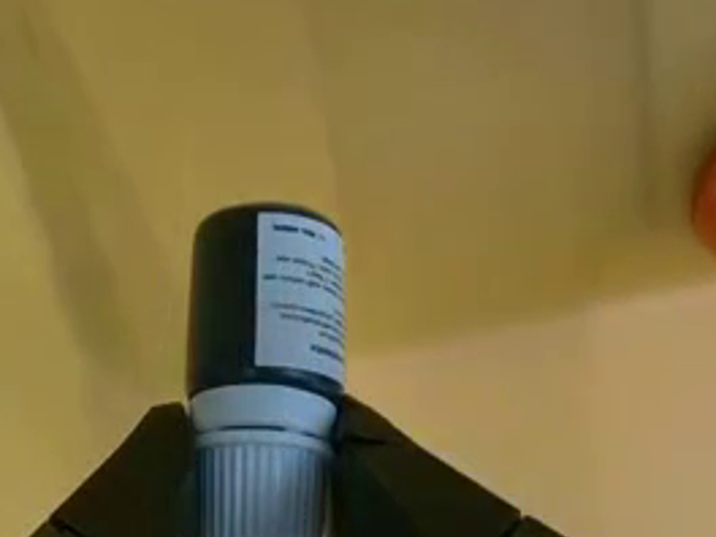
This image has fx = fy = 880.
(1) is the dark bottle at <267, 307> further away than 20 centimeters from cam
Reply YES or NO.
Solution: NO
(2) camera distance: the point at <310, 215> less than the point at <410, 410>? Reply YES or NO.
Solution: YES
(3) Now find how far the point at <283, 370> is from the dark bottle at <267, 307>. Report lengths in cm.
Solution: 0.8
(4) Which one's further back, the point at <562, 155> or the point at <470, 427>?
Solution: point at <470, 427>
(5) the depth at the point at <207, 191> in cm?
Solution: 16.1
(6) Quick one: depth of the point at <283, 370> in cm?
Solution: 9.8
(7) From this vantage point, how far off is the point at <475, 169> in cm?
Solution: 16.7
